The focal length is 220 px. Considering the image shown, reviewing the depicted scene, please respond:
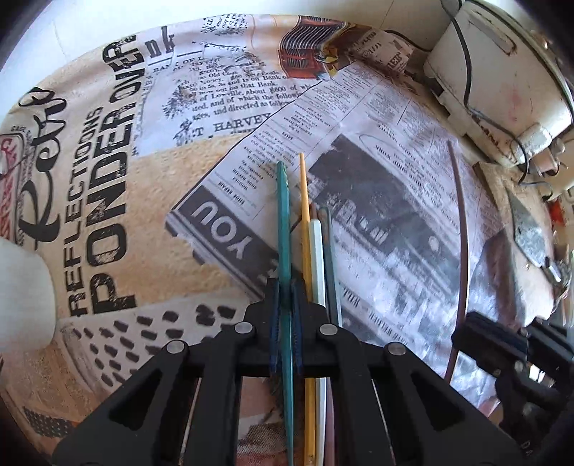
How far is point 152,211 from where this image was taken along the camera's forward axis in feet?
0.424

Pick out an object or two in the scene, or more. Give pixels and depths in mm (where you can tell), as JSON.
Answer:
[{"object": "newspaper-print tablecloth", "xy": [151, 201], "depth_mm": 131}, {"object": "teal chopstick", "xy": [283, 222], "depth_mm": 136}, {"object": "yellow chopstick", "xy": [305, 215], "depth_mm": 137}, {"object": "white cup", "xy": [22, 294]}]

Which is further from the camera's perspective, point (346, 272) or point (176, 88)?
point (176, 88)

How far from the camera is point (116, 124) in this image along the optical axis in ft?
0.472

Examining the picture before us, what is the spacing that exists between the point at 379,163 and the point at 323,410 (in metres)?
0.189

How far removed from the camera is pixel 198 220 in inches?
5.23

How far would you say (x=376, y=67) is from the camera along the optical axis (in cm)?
23.5

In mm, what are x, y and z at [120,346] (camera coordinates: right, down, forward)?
(-109, 76, 98)

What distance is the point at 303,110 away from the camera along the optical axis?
0.585 ft

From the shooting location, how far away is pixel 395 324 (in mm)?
134

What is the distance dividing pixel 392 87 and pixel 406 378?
12.42 inches

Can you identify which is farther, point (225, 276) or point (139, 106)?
point (139, 106)

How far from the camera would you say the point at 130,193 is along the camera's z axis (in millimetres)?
130

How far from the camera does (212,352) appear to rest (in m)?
0.063

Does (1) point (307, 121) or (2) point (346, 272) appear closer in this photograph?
(2) point (346, 272)

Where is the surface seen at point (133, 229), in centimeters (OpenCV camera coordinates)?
(-10.4, -0.1, 12.3)

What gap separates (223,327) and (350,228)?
0.104m

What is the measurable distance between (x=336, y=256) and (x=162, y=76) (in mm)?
254
